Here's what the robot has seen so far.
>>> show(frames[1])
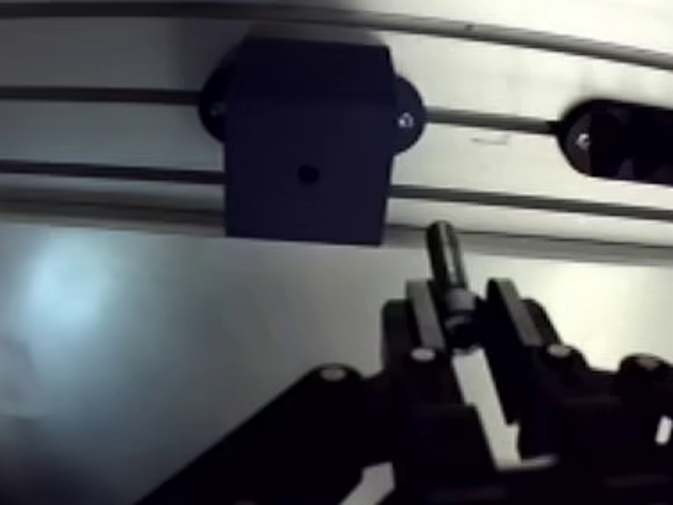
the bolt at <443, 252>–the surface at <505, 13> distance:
0.181m
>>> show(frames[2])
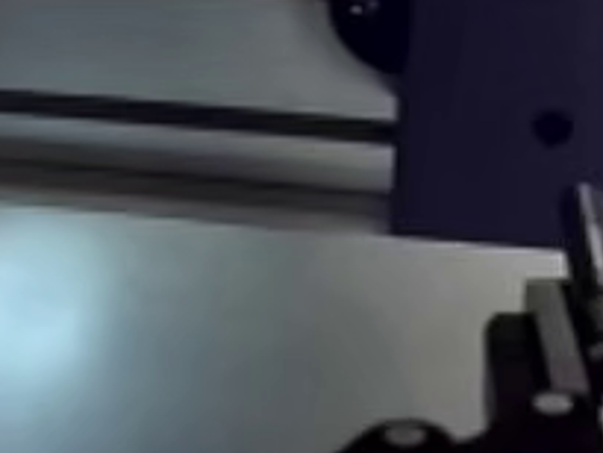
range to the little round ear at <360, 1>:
0.319m
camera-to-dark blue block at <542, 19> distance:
0.254m
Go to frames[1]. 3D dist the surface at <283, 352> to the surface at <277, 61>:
0.216m
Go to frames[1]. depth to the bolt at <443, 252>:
0.197m
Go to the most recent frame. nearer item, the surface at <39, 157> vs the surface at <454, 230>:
the surface at <454, 230>
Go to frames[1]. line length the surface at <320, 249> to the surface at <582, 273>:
0.165m
